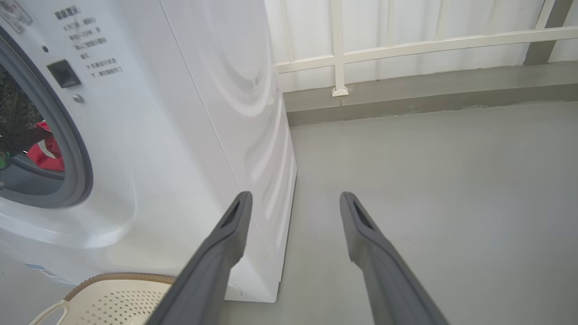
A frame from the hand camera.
> I need to know which of the spot at (519, 126) and the spot at (421, 270) is farther from the camera.
The spot at (519, 126).
> I need to know which of the spot at (48, 233) and the spot at (511, 174) is farther from the camera.
The spot at (511, 174).
> I need to know which of the spot at (485, 168) and the spot at (303, 262) is farther from the camera.
The spot at (485, 168).
